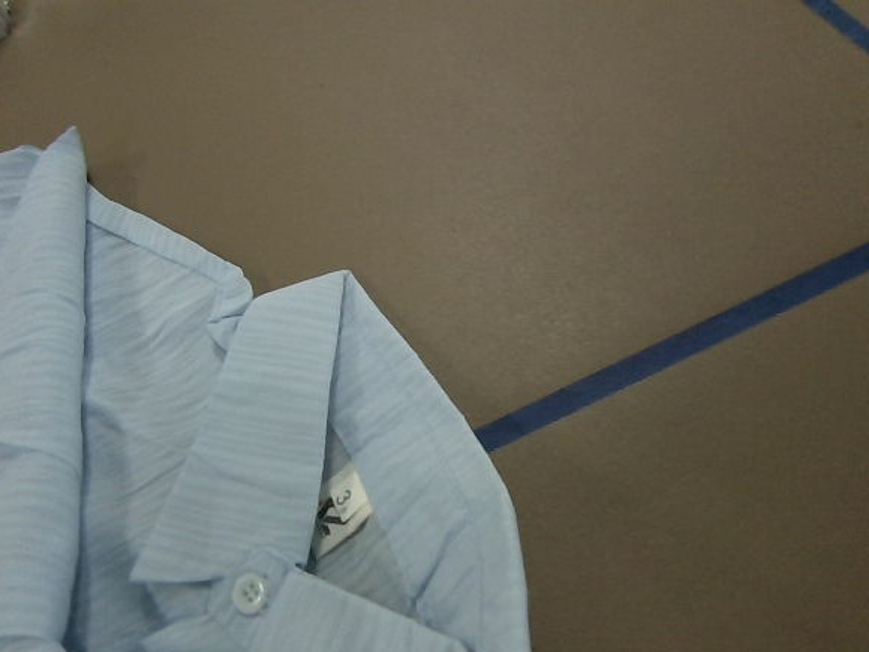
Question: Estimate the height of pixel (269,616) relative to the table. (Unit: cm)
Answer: 1.6 cm

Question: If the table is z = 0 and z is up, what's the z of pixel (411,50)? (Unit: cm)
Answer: 0.0 cm

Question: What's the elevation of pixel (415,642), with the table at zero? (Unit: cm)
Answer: 1.7 cm

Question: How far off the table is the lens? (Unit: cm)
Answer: 22.4 cm

